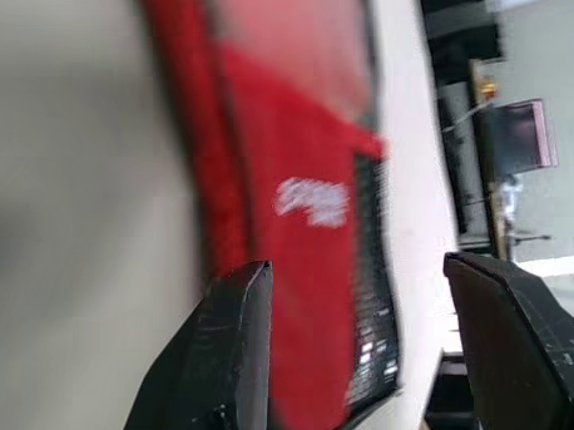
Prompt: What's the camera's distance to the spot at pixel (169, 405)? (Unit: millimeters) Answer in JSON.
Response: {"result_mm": 66}

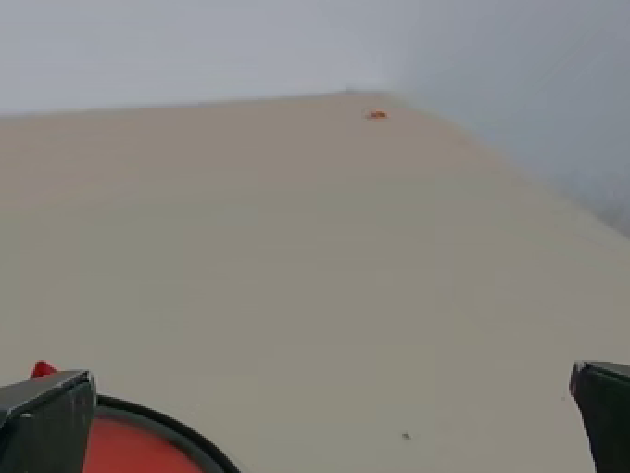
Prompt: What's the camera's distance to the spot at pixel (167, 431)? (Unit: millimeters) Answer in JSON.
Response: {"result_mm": 249}

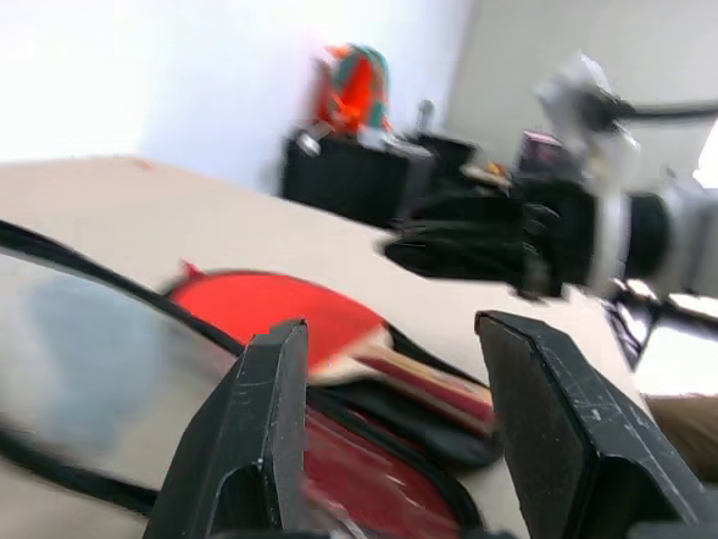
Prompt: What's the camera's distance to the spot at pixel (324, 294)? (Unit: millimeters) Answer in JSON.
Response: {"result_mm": 413}

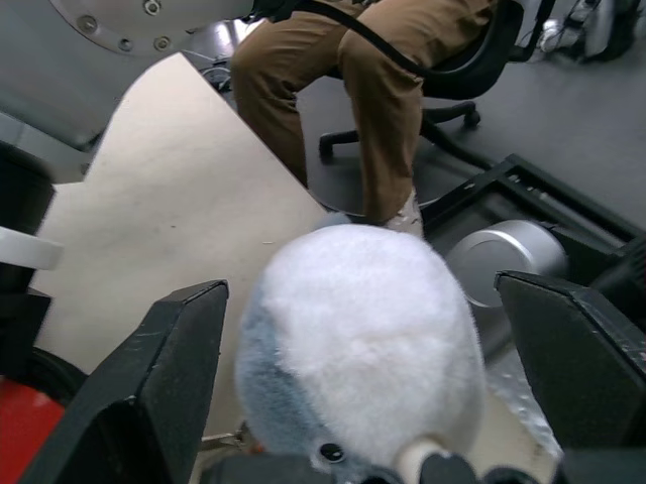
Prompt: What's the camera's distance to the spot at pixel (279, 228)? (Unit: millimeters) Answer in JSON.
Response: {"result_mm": 207}

